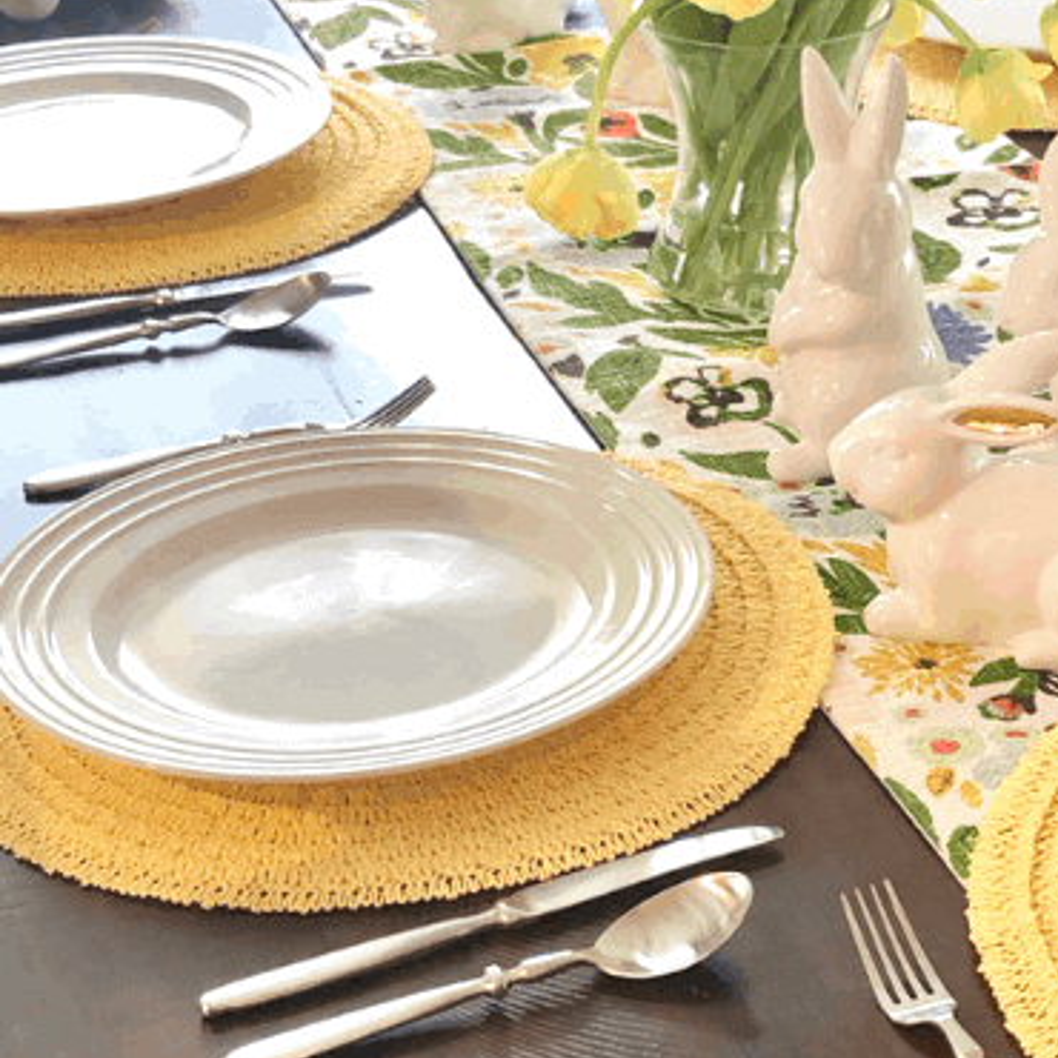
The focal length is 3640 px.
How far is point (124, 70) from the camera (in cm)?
219.5
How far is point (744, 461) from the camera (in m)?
1.785
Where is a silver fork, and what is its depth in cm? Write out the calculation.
Position in the image: (221, 441)
Edge pixels: (24, 490), (433, 393)
Apparent span = √((433 - 24)² + (490 - 393)²) = 420 px
Physical span ≈ 20.3 cm
Depth = focal length · physical span / apparent span = 3640 · 20.3 / 420 = 175.9 cm
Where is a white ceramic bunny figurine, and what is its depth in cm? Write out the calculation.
Position in the image: (850, 273)
Edge pixels: (822, 473), (890, 61)
Apparent span = √((890 - 822)² + (473 - 61)²) = 418 px
Physical span ≈ 19.7 cm
Depth = focal length · physical span / apparent span = 3640 · 19.7 / 418 = 171.6 cm
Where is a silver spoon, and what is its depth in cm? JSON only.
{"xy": [616, 956], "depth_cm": 144.0}
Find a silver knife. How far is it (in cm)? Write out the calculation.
Position in the image: (487, 919)
Edge pixels: (207, 1005), (779, 827)
Apparent span = √((779 - 207)² + (1005 - 827)²) = 599 px
Physical span ≈ 24.0 cm
Depth = focal length · physical span / apparent span = 3640 · 24.0 / 599 = 145.8 cm
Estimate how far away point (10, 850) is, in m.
1.507
